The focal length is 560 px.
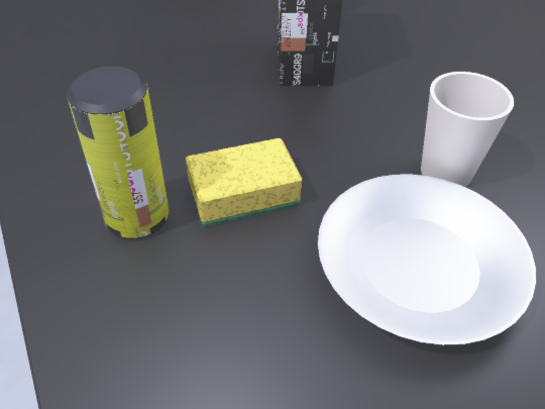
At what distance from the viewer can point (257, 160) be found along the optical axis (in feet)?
1.558

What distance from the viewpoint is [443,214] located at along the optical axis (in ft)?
1.541

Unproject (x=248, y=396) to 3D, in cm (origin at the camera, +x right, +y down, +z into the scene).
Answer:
(-1.5, 12.5, 36.8)

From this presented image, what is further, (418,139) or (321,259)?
(418,139)

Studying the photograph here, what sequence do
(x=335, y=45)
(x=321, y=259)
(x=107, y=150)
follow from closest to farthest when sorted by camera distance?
(x=107, y=150)
(x=321, y=259)
(x=335, y=45)

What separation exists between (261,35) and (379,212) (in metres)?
0.316

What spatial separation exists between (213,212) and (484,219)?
0.731ft

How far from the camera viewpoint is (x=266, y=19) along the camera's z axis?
707mm

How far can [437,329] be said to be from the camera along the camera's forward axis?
387 millimetres

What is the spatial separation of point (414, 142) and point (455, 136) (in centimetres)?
9.5

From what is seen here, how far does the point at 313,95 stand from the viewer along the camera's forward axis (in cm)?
59.7

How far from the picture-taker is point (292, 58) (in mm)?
582

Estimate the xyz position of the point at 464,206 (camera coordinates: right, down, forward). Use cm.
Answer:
(16.2, 0.2, 46.7)

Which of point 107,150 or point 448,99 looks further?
point 448,99

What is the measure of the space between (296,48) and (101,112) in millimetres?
272

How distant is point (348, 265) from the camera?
43.0 centimetres

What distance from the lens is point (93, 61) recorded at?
2.083ft
